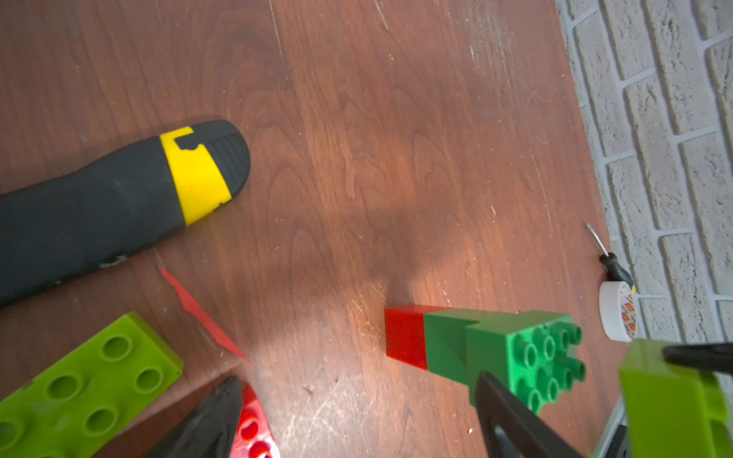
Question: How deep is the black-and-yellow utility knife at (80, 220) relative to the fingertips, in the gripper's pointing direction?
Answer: 2.8 cm

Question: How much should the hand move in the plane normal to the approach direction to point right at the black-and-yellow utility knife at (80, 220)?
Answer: left 10.8 cm / up 4.9 cm

